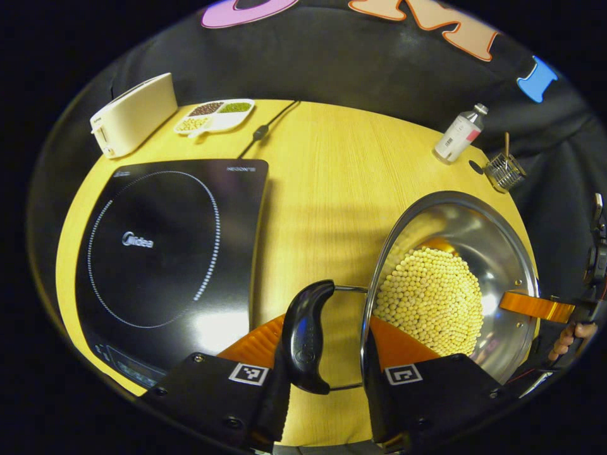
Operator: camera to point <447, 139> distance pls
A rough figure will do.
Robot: Approx. 30 cm.
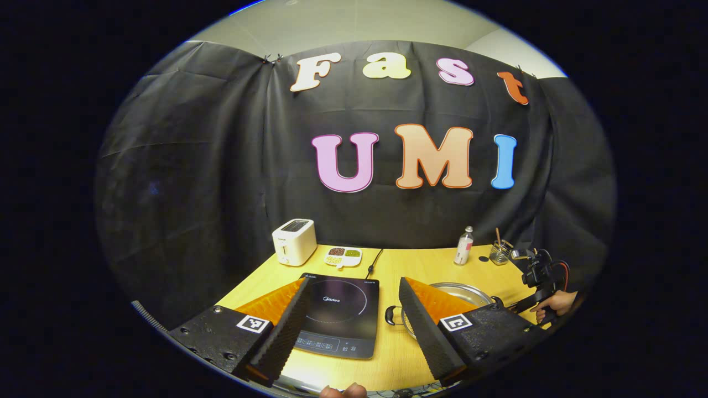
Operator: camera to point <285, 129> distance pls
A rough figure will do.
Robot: Approx. 75 cm.
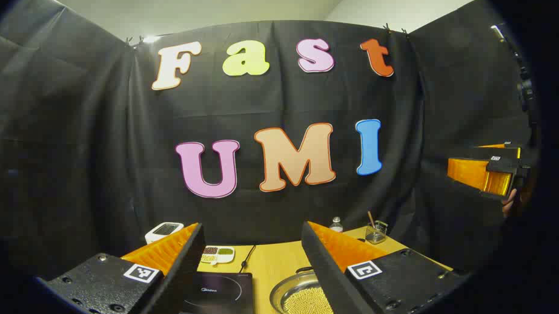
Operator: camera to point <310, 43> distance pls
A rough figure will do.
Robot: Approx. 81 cm.
